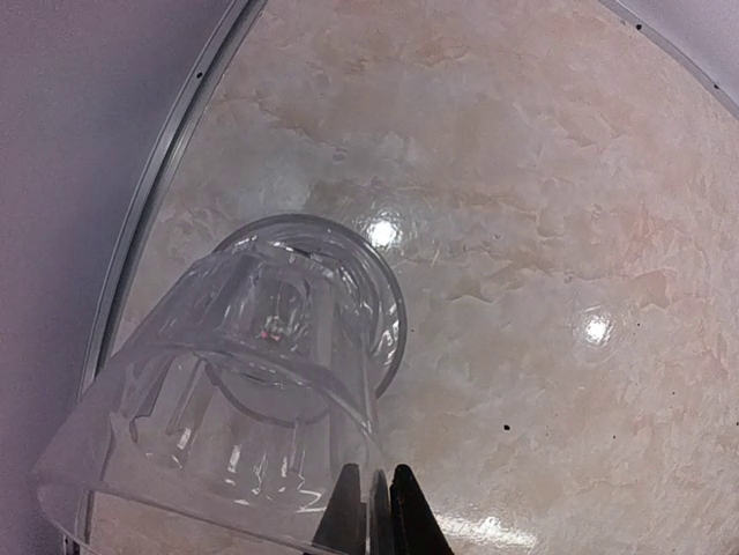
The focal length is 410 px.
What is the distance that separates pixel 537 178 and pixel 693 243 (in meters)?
0.153

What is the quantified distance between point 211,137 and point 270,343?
0.131 meters

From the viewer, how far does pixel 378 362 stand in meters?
0.243

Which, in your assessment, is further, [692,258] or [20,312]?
[692,258]

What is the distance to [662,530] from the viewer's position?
0.274 m

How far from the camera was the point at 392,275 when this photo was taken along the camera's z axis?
0.786ft

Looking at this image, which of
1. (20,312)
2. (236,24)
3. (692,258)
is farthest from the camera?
(692,258)

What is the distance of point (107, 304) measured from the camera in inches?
9.57

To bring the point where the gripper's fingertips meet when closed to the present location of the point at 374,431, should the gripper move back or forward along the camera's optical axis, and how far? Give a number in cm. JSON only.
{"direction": "forward", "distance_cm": 15.1}

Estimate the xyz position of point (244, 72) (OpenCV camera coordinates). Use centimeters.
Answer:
(-7.9, -12.9, 22.5)

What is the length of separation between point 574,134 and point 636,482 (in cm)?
28.4

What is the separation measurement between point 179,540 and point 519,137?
0.372 m

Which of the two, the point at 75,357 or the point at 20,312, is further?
the point at 75,357

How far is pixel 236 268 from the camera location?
0.763ft

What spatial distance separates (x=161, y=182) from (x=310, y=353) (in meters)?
0.144

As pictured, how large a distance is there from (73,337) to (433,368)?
0.819ft

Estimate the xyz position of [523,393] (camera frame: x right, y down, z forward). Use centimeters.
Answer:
(10.1, 7.6, 25.0)

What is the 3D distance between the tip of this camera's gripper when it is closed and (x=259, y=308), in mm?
158

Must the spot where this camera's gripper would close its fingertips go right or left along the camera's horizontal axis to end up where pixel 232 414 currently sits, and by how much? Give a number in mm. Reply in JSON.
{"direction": "left", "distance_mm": 86}

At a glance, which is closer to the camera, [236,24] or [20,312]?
[20,312]

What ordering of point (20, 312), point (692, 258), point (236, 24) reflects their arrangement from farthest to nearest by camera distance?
point (692, 258)
point (236, 24)
point (20, 312)

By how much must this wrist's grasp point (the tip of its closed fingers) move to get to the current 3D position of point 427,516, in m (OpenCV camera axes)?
(0.010, -0.005, -0.024)

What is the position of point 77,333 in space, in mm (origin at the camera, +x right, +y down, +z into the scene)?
(-209, 39, 237)

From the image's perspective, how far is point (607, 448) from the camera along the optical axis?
0.259 meters

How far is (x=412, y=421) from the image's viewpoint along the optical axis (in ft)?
0.811

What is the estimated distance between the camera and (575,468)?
25.8 centimetres

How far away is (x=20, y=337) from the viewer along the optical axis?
194 mm
